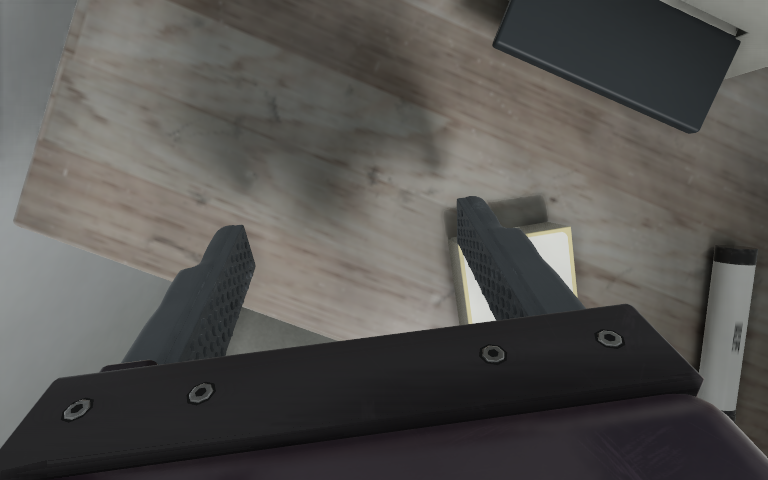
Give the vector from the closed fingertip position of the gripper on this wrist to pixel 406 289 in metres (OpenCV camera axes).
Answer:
(0.024, 0.029, 0.051)

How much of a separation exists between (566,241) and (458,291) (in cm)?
5.6

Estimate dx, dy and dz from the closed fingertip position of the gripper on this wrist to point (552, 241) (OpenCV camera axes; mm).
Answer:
(91, 4, 27)

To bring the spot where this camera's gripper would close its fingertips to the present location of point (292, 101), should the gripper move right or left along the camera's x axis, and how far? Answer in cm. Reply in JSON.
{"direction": "left", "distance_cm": 3.3}

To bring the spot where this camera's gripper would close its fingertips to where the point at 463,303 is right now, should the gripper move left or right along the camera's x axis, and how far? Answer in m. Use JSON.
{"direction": "right", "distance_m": 0.051}

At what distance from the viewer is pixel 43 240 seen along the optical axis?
0.287 metres

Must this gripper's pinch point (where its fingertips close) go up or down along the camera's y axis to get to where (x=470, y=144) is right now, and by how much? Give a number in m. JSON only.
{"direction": "up", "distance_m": 0.046}

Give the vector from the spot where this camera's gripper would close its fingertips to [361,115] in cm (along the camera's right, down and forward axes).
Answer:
(0.1, -5.9, 3.9)

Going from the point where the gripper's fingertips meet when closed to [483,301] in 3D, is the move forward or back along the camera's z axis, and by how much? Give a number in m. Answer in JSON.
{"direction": "forward", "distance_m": 0.029}

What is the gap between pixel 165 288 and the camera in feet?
1.764

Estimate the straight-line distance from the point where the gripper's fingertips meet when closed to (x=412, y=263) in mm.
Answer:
59

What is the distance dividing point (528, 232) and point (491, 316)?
43mm

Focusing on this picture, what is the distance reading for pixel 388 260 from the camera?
0.696ft

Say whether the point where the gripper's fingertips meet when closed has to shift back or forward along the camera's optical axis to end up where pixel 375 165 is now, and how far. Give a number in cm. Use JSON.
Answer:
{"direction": "forward", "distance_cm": 4.2}

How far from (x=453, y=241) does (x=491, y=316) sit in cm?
4.0

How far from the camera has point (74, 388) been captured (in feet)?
0.239

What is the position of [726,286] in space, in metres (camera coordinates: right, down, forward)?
(0.176, 0.024, 0.209)

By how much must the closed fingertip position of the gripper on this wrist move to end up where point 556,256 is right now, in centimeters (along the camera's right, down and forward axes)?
(9.3, 1.1, 2.8)

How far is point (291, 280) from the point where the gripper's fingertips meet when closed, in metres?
0.065

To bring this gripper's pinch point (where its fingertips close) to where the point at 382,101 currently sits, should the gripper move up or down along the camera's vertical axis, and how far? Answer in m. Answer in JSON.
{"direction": "up", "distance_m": 0.066}
